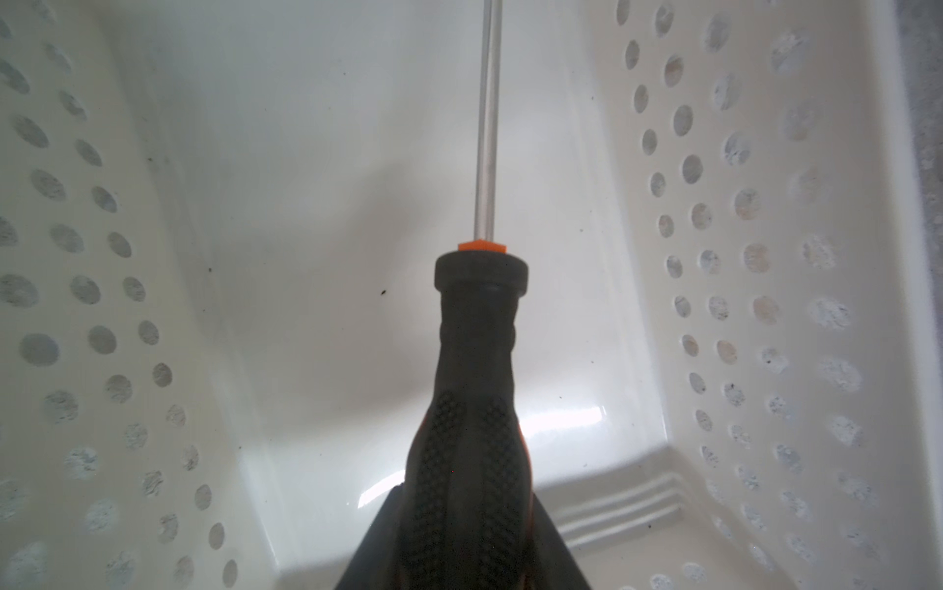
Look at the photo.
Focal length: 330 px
I need the approach-axis distance from the fingertips to the shallow white perforated plastic bin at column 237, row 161.
A) 5.3 centimeters B) 8.0 centimeters

B

Relative to my fingertips, how far to the side is the shallow white perforated plastic bin?
A) 8.8 centimeters right B) 8.8 centimeters left

B

Quick one: depth of the screwdriver at column 463, row 529?
A) 6.9 centimeters B) 1.6 centimeters C) 3.3 centimeters D) 14.6 centimeters

A

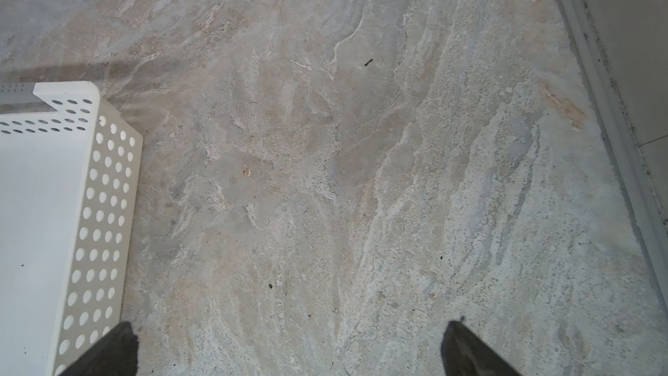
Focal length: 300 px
I need the approach-axis distance from the fingertips to the shallow white perforated plastic bin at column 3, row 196.
A) 75.8 centimeters B) 22.2 centimeters C) 41.0 centimeters D) 12.0 centimeters

B

Relative to my fingertips, how far to the side is the shallow white perforated plastic bin?
A) 31.5 centimeters right B) 31.5 centimeters left

B

